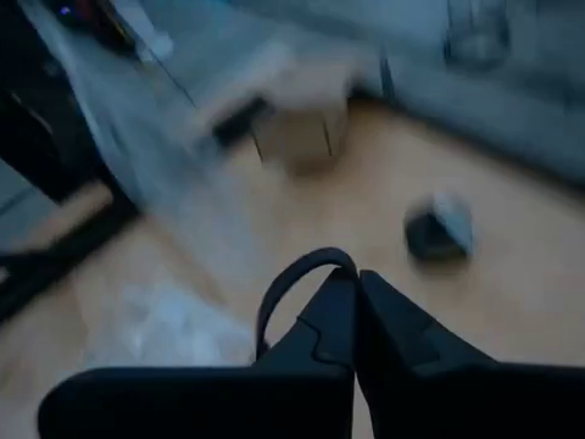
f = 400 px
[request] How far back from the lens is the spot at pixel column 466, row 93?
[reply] ~1602 millimeters
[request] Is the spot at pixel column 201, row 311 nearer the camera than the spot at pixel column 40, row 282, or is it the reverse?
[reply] the spot at pixel column 201, row 311
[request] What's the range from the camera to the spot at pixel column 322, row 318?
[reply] ~74 millimeters
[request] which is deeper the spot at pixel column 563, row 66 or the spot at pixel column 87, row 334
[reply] the spot at pixel column 563, row 66
